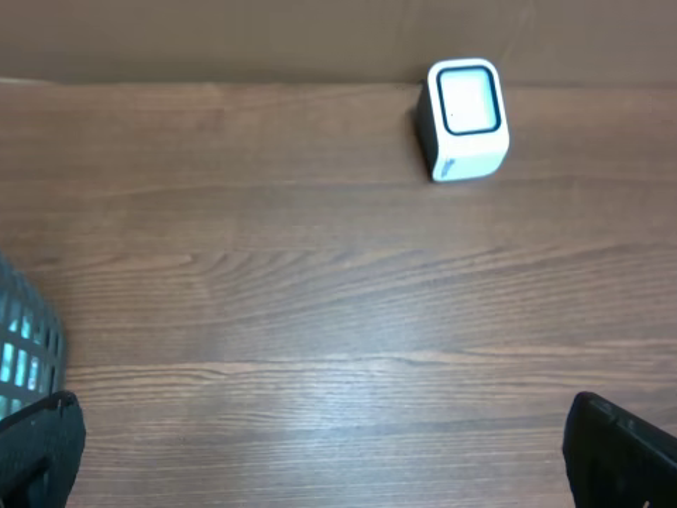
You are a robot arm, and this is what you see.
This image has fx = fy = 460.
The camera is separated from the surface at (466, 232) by 56.6 cm.
